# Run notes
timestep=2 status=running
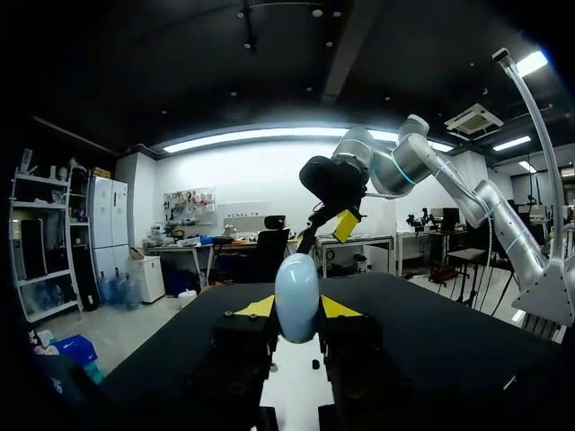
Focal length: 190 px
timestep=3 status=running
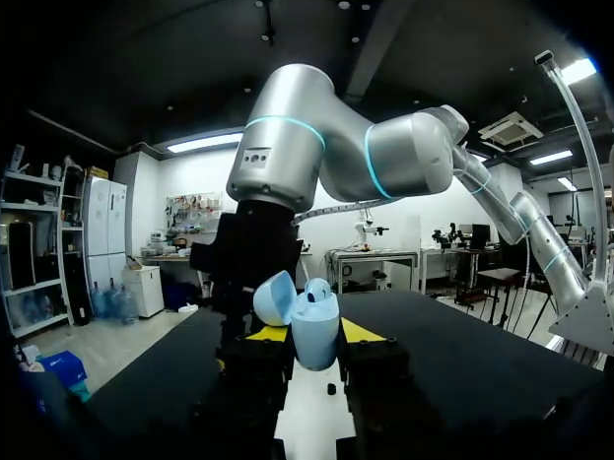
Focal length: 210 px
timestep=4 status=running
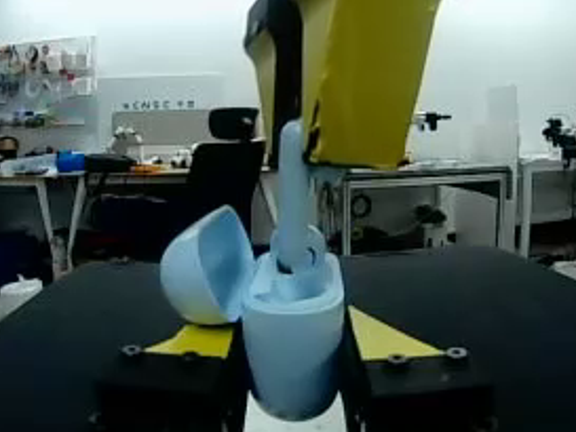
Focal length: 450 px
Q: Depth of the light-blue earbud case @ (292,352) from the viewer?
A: The depth is 0.09 m.
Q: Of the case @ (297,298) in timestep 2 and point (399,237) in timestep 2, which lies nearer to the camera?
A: The case @ (297,298) in timestep 2 is closer to the camera.
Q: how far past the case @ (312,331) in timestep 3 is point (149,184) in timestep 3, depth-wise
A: It's 2.83 m farther away.
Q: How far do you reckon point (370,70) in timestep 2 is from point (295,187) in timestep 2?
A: Around 2.38 m.
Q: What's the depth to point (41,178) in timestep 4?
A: Point (41,178) in timestep 4 sits about 2.41 m away.
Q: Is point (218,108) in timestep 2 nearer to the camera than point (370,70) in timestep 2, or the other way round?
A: Point (370,70) in timestep 2, I think.
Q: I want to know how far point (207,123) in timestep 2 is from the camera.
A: About 2.70 m from the camera.
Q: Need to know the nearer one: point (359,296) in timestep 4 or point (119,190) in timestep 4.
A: Going with point (359,296) in timestep 4.
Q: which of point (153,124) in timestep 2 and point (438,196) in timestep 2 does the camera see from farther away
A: The farther one is point (438,196) in timestep 2.
